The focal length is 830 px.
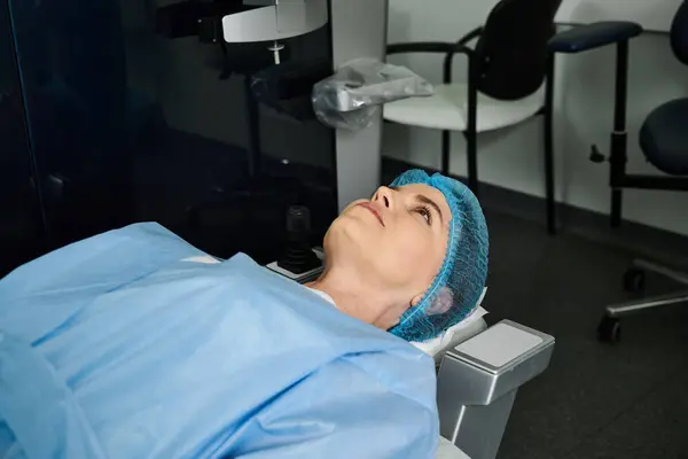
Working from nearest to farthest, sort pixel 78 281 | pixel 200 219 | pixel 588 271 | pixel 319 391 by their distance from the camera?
pixel 319 391, pixel 78 281, pixel 200 219, pixel 588 271

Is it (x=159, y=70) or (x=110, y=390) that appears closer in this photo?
(x=110, y=390)

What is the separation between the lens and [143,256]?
1.35 m

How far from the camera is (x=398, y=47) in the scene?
294 cm

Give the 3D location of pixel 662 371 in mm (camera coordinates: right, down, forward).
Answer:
(868, 386, 2271)

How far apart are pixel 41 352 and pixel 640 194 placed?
2306mm

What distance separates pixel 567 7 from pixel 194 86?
1818 mm

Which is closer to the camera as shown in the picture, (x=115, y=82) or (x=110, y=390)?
(x=110, y=390)

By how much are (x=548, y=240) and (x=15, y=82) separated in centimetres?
214

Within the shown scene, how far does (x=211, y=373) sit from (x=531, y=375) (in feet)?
1.72

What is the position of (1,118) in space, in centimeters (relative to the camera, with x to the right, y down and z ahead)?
(-56, -18, 137)

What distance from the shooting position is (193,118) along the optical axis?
1568 mm

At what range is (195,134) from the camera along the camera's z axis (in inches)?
62.3

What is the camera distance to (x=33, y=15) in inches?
53.1

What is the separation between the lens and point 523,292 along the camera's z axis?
271 cm

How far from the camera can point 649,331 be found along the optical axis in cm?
246

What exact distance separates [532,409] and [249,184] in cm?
99

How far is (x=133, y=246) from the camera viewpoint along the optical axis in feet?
4.49

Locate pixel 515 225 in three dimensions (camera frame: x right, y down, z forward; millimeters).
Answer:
(655, -15, 3184)

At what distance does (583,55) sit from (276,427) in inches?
91.5

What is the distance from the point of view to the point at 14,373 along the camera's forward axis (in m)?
1.12

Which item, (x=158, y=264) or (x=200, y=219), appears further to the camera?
(x=200, y=219)

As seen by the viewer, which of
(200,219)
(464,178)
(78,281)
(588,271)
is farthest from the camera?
(464,178)
